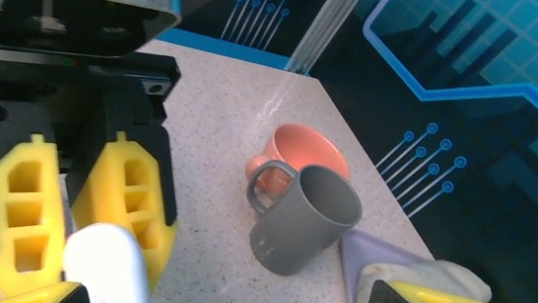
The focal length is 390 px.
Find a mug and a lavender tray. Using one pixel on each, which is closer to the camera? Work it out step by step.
Mug: at (298, 233), depth ≈ 40.1 cm
Lavender tray: at (362, 250), depth ≈ 53.9 cm
Compare the depths: 40.1 < 53.9
Answer: mug
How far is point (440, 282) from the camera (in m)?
0.498
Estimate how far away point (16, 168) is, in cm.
11.8
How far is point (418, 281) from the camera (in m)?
0.483
